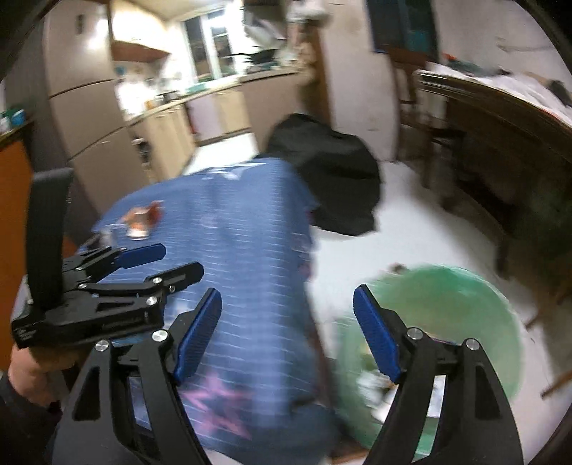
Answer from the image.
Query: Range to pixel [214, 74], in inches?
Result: Approx. 104.1 in
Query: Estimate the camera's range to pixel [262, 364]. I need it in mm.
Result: Approx. 181 mm
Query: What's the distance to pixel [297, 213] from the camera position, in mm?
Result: Approx. 461 mm
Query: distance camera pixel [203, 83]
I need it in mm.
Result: Approx. 2480 mm
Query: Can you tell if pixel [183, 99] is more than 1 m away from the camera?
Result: Yes
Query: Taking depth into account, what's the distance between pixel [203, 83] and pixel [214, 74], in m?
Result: Approx. 0.378 m
